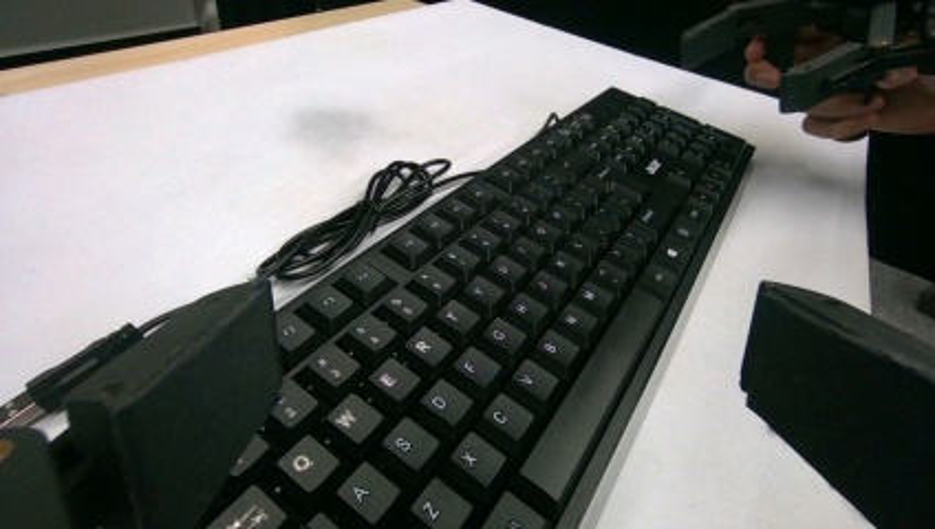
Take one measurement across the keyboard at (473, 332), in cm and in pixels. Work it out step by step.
Physical span: about 12.9 cm
Endpoints: (339, 269), (634, 408)
Span in the image = sqrt((634 - 339)^2 + (408 - 269)^2) = 326 px
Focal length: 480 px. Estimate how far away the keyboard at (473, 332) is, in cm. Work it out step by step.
Depth = focal length * physical span / span in the image = 480 * 12.9 / 326 = 19.0 cm
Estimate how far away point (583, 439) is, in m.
0.162
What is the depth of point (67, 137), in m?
0.276
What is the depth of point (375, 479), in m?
0.140
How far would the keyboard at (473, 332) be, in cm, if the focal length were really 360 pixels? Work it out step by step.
Depth = focal length * physical span / span in the image = 360 * 12.9 / 326 = 14.2 cm
